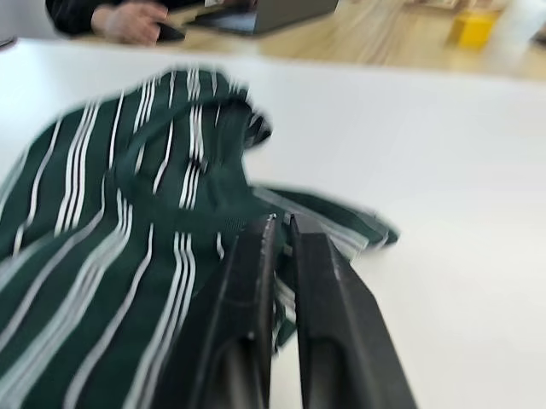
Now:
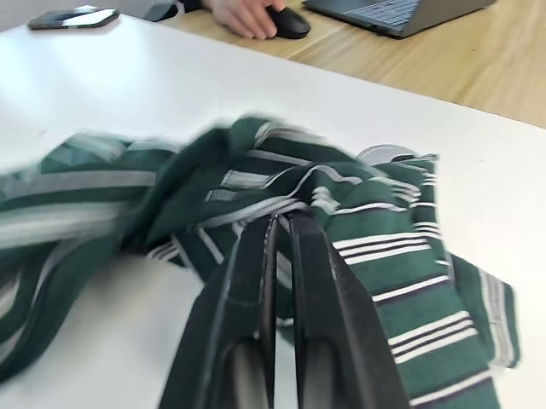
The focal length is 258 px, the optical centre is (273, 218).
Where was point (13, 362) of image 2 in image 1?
out of view
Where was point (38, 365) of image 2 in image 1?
out of view
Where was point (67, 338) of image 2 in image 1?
out of view
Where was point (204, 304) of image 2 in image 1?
on the gripper
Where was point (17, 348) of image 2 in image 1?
out of view
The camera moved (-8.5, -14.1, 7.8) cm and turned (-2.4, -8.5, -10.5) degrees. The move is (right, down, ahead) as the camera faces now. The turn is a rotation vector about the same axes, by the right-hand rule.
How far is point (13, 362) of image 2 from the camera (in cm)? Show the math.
Match in image 1: out of view, so can't triangulate
Depth by eye ≈ 12.3 cm
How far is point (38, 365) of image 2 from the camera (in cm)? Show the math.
Match in image 1: out of view, so can't triangulate
Depth by eye ≈ 12.9 cm
